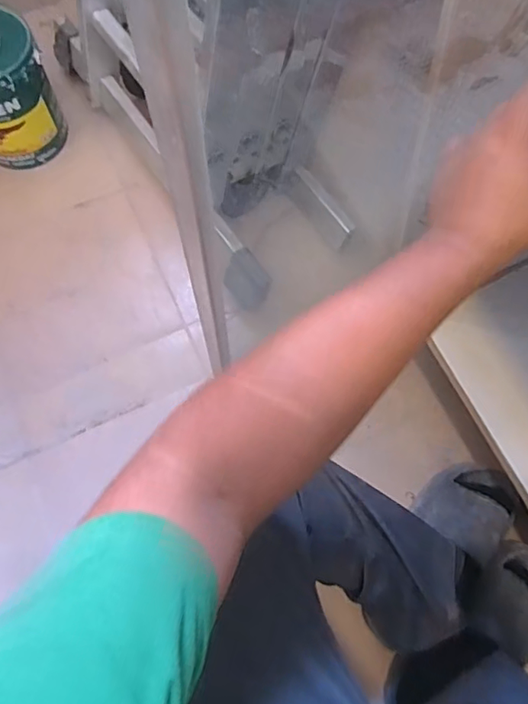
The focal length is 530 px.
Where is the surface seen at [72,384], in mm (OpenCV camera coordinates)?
(-323, 54, 891)

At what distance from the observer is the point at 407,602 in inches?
25.01

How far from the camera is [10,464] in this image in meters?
0.846

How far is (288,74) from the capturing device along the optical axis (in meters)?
0.716

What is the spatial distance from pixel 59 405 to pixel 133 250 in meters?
0.311

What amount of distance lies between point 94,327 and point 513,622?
2.536 ft

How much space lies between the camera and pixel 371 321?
0.340 meters

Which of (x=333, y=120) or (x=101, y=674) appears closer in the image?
(x=101, y=674)

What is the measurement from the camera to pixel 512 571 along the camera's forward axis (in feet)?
2.456

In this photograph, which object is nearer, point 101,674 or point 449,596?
point 101,674

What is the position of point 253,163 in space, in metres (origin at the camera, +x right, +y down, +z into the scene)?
(-0.018, -0.309, 0.857)

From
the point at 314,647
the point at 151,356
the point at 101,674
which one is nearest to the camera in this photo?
the point at 101,674

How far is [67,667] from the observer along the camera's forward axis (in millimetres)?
204

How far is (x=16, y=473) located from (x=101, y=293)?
337 millimetres

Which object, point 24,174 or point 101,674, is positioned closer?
point 101,674

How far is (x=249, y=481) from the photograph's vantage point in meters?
0.306

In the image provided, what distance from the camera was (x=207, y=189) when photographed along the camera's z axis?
0.819 m

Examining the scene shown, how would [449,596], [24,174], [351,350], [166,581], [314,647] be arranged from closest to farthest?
[166,581] → [351,350] → [314,647] → [449,596] → [24,174]

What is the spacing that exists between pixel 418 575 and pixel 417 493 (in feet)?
0.640

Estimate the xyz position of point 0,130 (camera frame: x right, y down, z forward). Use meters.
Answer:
(-0.461, -0.387, 0.907)

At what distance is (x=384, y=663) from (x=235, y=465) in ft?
2.088

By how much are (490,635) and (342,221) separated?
2.129 ft

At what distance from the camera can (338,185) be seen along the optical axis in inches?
35.30
